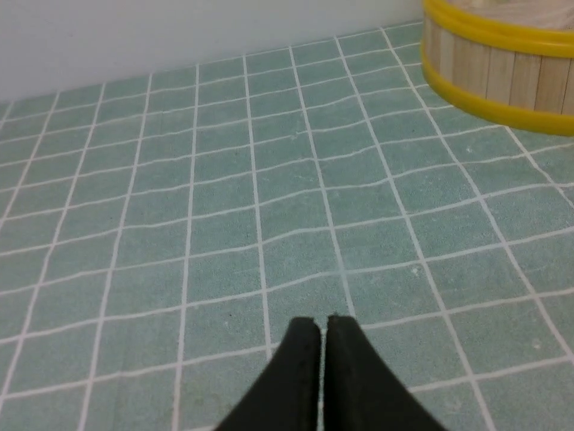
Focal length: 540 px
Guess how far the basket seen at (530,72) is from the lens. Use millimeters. The camera is 358mm from the basket seen at (530,72).
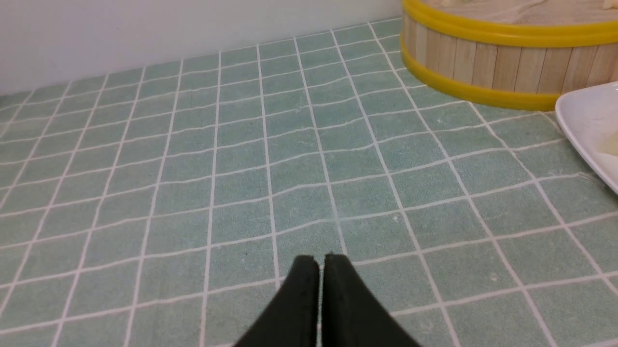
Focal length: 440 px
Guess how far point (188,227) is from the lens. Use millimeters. The camera is 321mm from point (188,227).
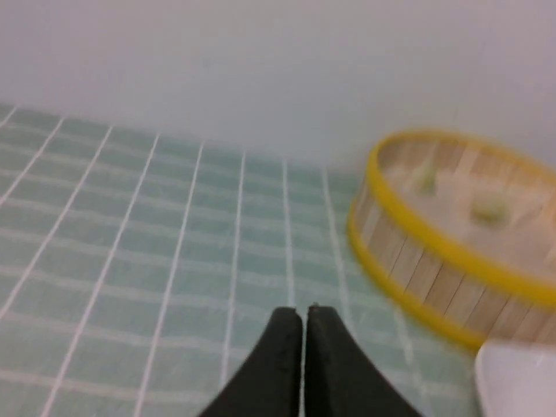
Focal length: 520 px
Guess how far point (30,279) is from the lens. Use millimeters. The camera is 350mm from point (30,279).
